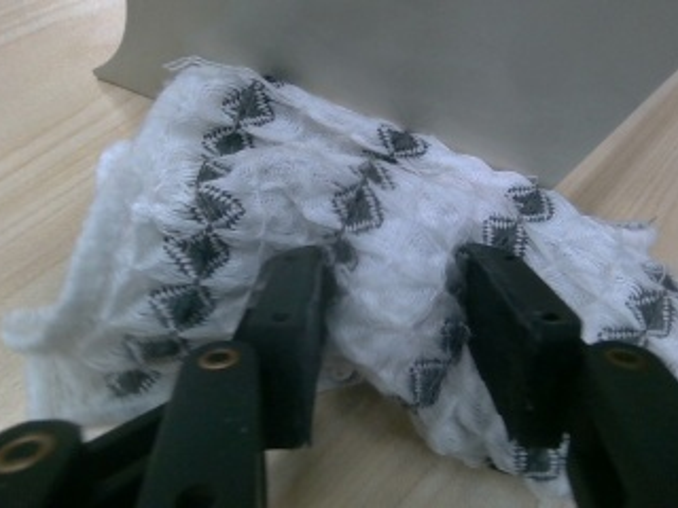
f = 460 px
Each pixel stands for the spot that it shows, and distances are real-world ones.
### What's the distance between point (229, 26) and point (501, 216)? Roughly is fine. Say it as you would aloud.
Eighty-one millimetres.

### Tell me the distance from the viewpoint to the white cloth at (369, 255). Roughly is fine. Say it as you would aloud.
Ninety-four millimetres.

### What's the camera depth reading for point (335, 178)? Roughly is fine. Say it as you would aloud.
Ninety-nine millimetres.

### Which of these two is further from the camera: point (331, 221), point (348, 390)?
Point (348, 390).

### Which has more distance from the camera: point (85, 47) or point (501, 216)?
Point (85, 47).

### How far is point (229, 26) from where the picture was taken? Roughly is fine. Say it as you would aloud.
One hundred fifteen millimetres.

